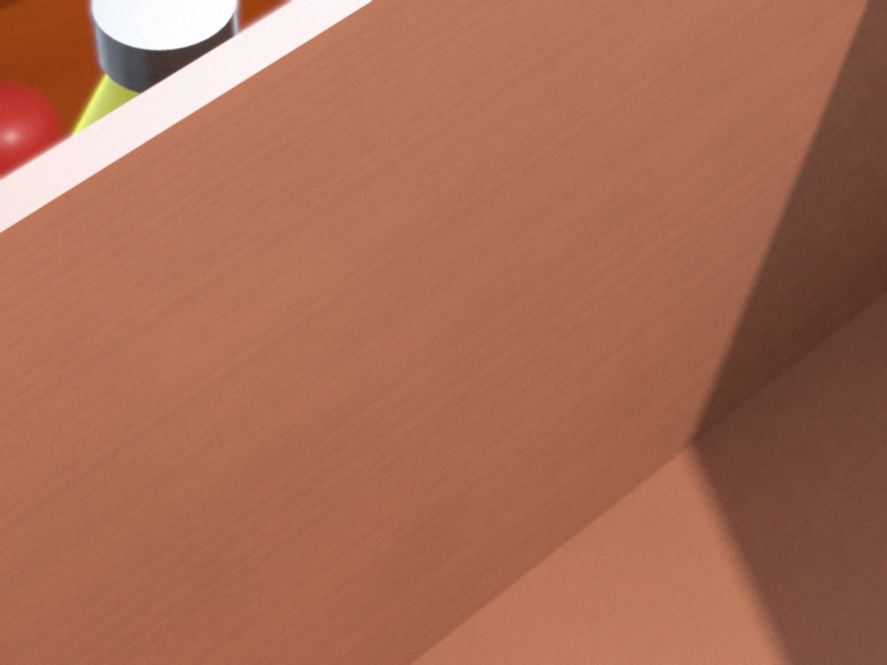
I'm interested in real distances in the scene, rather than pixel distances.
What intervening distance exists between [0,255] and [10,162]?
4.586 ft

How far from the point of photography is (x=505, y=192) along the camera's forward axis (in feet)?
2.01

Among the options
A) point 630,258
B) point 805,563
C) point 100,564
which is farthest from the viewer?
point 805,563

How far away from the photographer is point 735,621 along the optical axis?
2.330 ft

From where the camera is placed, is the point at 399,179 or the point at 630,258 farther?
the point at 630,258

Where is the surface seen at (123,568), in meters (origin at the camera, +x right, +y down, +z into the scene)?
(-0.066, 0.049, 0.585)

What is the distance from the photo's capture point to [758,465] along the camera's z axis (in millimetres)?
745

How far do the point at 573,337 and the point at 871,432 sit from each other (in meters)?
0.12

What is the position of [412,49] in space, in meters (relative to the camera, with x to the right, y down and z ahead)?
(-0.006, -0.056, 0.559)

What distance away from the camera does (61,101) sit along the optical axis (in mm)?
1997

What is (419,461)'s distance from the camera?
650 mm

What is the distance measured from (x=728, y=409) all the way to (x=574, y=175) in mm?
144

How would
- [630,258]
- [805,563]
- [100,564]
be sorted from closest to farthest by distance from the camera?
[100,564]
[630,258]
[805,563]

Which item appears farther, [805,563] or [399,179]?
[805,563]

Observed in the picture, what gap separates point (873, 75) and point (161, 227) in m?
0.24

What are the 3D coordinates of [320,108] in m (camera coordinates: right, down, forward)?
(-0.024, -0.043, 0.547)

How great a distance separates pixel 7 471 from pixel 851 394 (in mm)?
295

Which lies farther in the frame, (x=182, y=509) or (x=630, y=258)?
(x=630, y=258)

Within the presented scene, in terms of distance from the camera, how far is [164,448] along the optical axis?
22.51 inches

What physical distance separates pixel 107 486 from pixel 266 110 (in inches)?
3.35

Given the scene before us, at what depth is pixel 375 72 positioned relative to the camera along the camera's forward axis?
55.4 centimetres

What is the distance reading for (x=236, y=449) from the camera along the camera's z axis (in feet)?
1.94

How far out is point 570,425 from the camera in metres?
0.69
